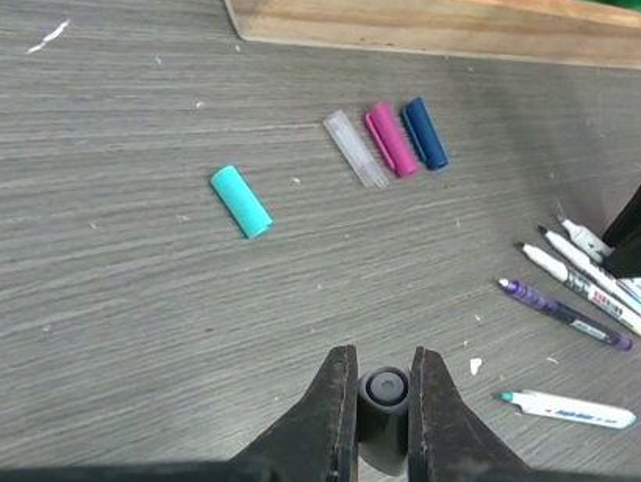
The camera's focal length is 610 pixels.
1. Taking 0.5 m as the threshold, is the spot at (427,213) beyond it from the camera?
no
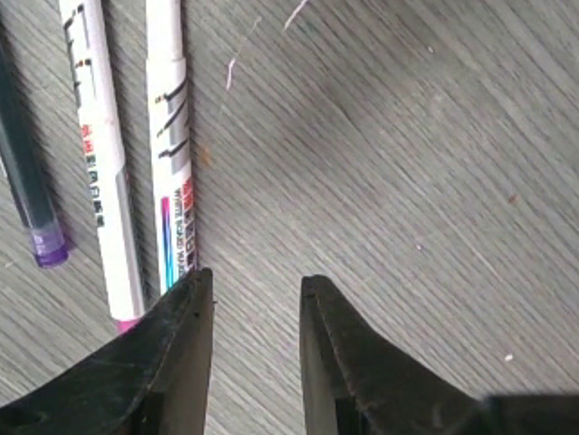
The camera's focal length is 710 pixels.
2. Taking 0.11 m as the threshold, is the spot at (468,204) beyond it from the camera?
yes
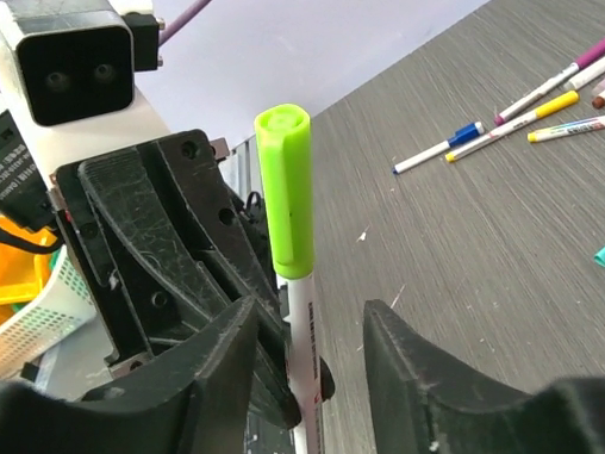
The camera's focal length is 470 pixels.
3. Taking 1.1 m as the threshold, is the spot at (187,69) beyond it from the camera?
no
